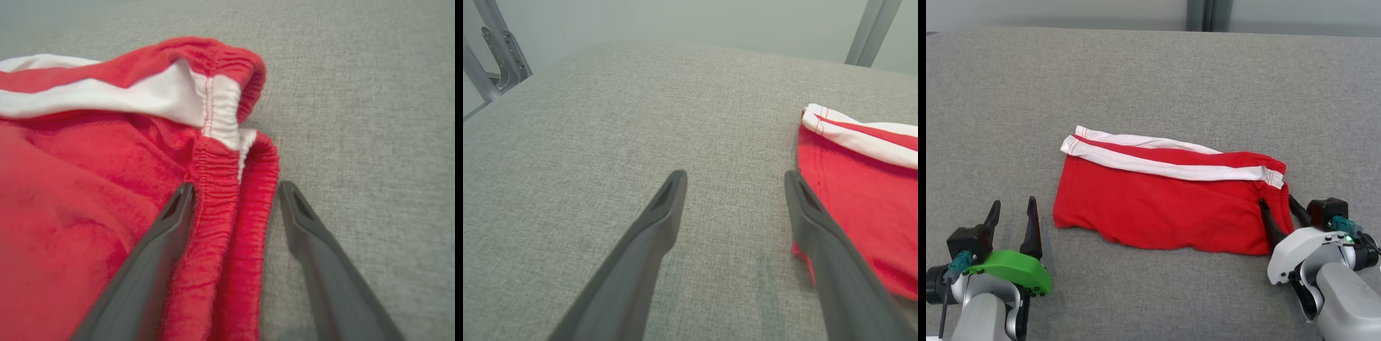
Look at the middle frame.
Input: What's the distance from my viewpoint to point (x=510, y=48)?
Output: 81.5cm
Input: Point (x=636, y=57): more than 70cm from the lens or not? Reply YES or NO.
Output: NO
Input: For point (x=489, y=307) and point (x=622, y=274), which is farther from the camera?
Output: point (x=489, y=307)
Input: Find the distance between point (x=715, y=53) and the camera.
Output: 33.3cm
